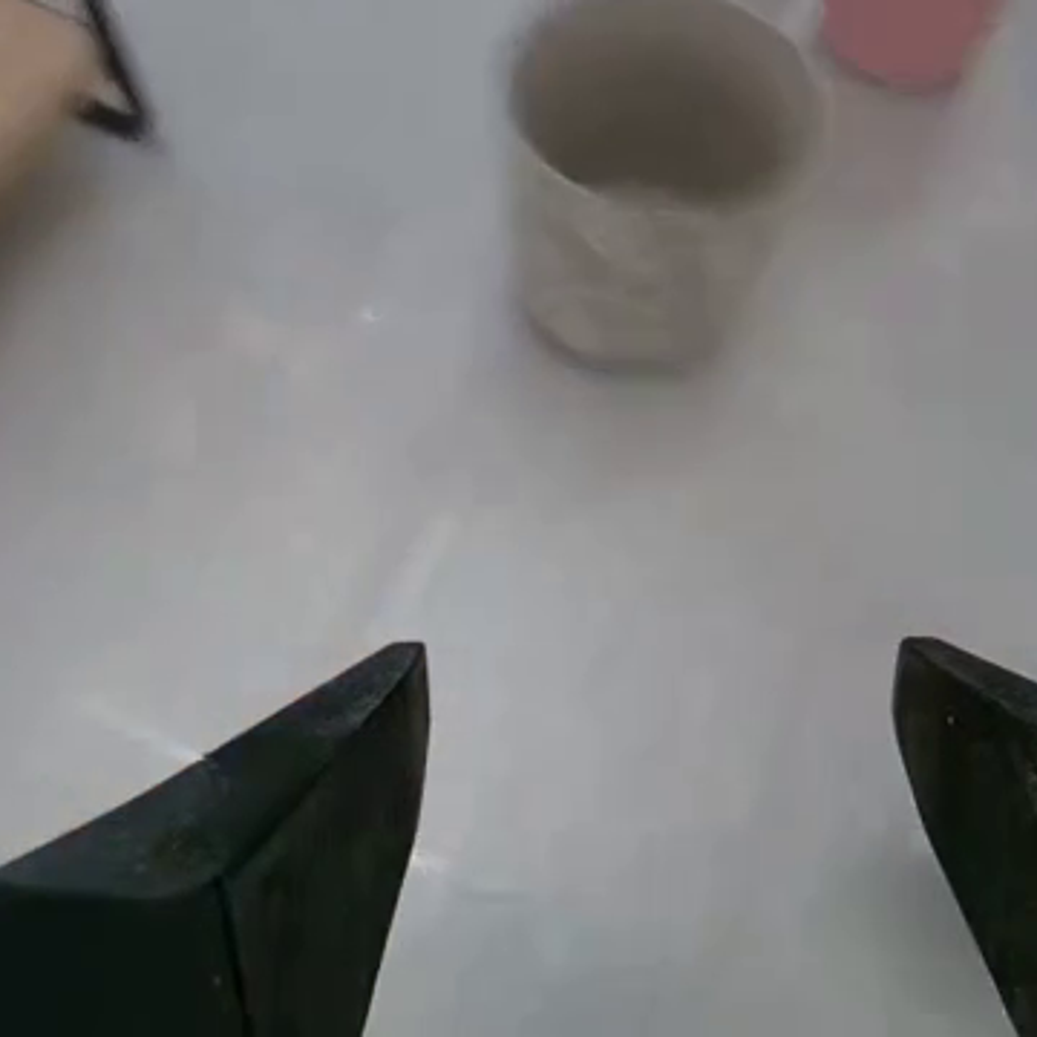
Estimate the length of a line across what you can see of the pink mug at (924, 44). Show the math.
Actual size ≈ 6.4 cm
Edges: (828, 44), (977, 44)
Size in pixels = 977 - 828 = 149 px
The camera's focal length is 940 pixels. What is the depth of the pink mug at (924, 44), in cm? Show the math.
Depth = focal length * actual size / size in pixels = 940 * 6.4 / 149 = 40.4 cm
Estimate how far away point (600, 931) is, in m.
0.272
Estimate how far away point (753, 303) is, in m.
0.371
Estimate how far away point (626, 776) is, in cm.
29.1
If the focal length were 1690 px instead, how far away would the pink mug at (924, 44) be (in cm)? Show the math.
Depth = focal length * actual size / size in pixels = 1690 * 6.4 / 149 = 72.6 cm
